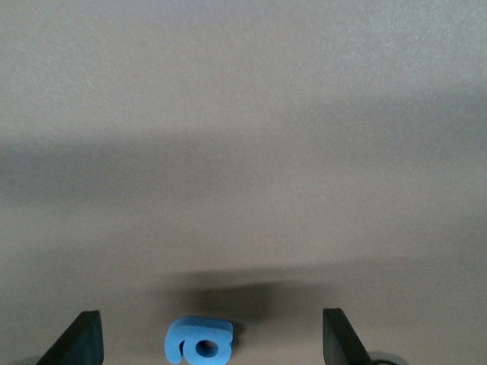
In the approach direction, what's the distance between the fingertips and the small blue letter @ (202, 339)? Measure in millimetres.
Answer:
approximately 15 mm
